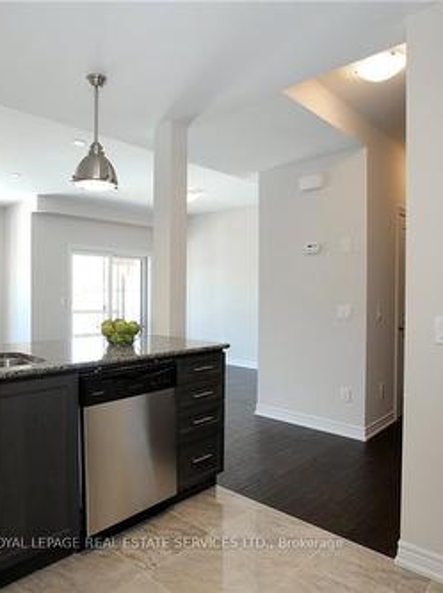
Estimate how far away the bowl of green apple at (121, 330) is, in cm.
264.3
